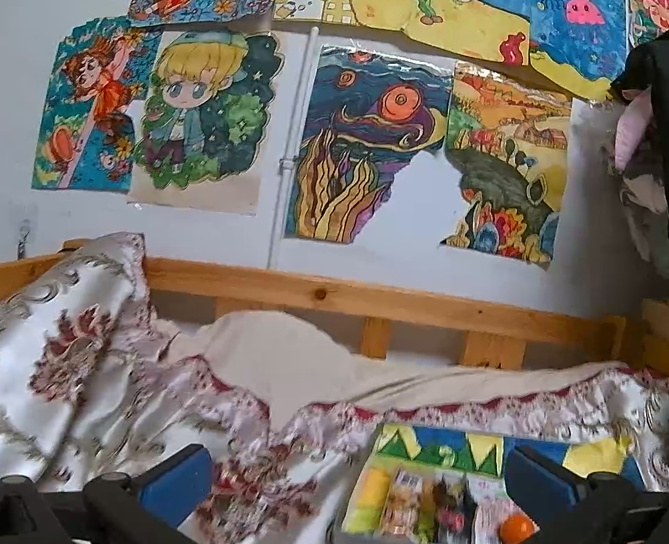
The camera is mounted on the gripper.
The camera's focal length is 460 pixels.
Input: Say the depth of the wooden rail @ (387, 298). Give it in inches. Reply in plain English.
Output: Depth: 31 inches.
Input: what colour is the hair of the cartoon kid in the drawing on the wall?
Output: the cartoon kid's hair is yellow.
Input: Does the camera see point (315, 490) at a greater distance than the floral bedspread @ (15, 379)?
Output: Yes
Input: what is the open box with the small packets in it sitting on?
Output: on the bed
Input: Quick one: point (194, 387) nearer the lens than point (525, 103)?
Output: Yes
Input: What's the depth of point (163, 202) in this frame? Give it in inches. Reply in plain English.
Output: I'd say 32 inches.
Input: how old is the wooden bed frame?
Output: i can't tell how old it is from a photo.
